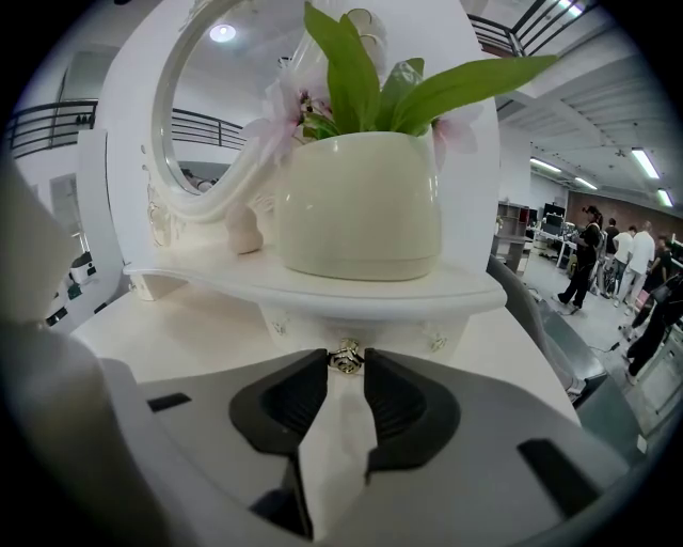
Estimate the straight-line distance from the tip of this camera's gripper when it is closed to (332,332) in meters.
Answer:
0.013

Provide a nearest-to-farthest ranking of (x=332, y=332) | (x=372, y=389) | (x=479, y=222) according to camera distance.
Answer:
1. (x=372, y=389)
2. (x=332, y=332)
3. (x=479, y=222)

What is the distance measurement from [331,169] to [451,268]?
99 millimetres

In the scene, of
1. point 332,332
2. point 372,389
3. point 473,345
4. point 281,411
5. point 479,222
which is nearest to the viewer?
point 281,411

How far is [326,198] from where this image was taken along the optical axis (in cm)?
7.9

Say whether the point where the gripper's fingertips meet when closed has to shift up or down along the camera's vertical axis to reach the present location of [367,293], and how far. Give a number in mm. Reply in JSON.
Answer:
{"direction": "up", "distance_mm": 43}

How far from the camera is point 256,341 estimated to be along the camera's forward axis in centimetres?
16.8

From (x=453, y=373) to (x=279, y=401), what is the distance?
0.285 ft

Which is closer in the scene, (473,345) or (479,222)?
(473,345)

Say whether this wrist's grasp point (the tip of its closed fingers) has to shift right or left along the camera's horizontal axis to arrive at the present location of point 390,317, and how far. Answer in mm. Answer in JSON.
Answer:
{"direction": "right", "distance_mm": 29}

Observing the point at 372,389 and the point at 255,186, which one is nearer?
the point at 372,389

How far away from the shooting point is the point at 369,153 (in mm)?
66

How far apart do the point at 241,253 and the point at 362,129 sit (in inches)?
6.81

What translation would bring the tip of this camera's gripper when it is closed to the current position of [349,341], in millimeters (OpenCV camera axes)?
(11, -3, 7)

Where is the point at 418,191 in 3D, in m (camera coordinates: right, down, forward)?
(0.038, -0.041, 0.073)

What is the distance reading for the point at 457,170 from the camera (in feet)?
0.565

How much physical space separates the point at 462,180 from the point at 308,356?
10.66 inches

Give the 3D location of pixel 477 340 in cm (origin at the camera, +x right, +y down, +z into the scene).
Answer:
(14.9, 7.5, 14.3)

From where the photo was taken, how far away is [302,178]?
80 mm

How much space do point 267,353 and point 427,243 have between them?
177mm

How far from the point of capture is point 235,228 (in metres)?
0.157

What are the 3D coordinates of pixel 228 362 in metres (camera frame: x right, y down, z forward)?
(-0.123, 0.095, 0.138)

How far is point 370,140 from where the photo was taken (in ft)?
0.211

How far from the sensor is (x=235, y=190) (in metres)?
0.196

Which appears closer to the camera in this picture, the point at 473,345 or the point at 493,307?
the point at 493,307

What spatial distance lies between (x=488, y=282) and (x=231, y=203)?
0.314 m

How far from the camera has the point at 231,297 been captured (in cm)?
25.9
